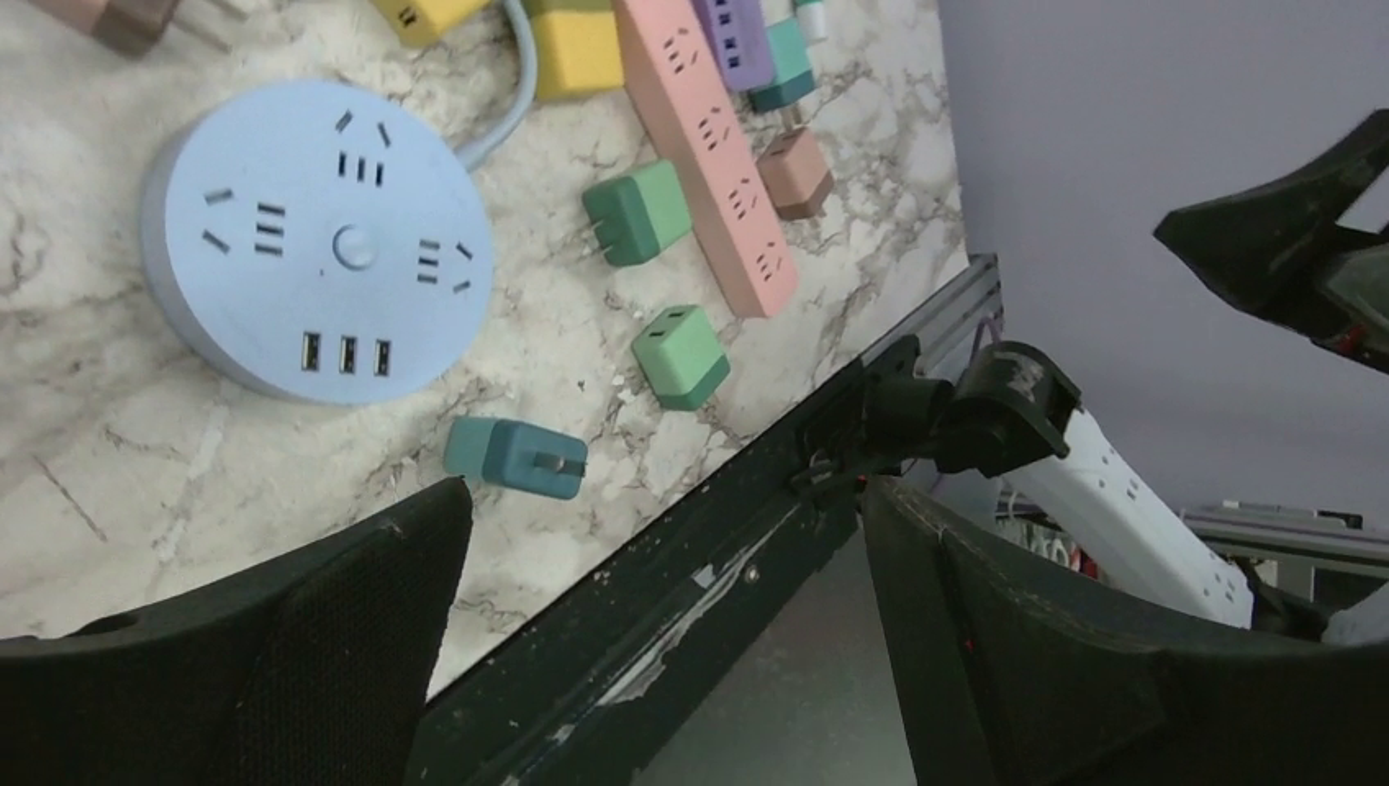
Quick question, how long is the dark teal plug, in centimeters? Answer: approximately 5.8 cm
Set the gripper width for the dark teal plug: how wide is it, in centimeters? Answer: approximately 2.6 cm
Please determine how far apart the round blue socket hub at pixel (320, 238) and the dark teal plug at pixel (515, 456) are. Answer in centimeters. Answer: approximately 10.1 cm
the depth at the round blue socket hub, in centimeters? Answer: approximately 23.1 cm
